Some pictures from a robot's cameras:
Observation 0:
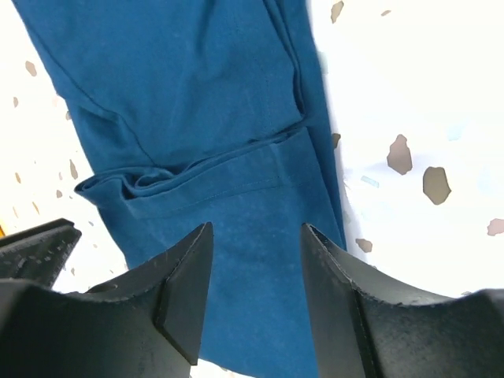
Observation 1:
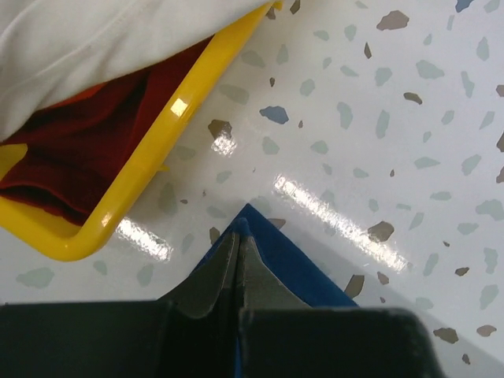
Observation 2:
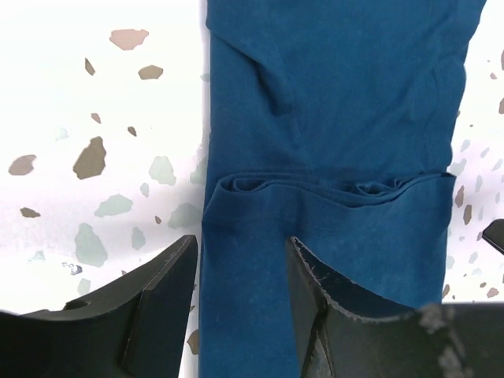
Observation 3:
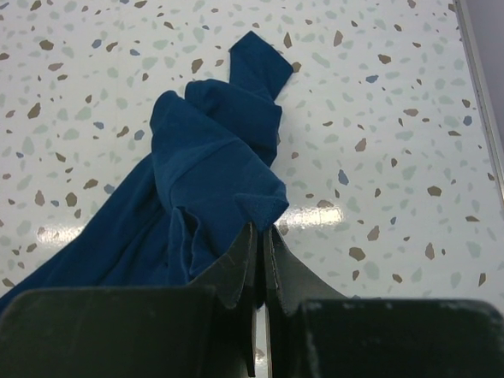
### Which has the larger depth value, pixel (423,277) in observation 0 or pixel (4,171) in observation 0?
pixel (4,171) in observation 0

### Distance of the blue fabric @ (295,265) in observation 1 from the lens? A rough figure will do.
20 cm

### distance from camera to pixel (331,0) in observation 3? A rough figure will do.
50 cm

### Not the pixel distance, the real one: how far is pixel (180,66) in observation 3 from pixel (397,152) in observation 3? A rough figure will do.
32 cm

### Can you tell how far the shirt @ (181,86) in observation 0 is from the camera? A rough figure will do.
20 cm

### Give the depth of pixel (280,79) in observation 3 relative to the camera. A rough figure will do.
47 cm

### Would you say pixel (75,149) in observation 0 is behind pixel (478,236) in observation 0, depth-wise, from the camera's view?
yes

